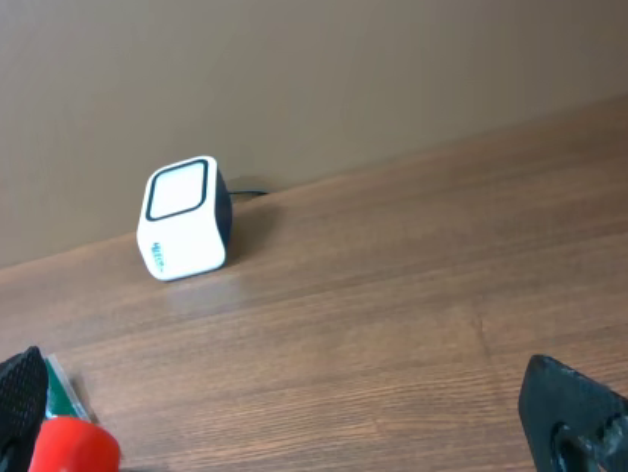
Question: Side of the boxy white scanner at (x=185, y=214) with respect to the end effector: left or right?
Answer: Left, as far as I can tell.

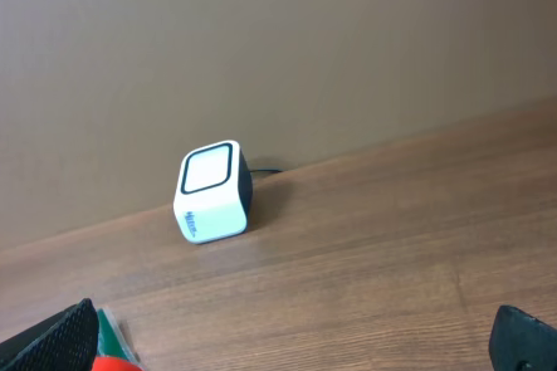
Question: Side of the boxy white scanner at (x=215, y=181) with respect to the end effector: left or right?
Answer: Left, as far as I can tell.

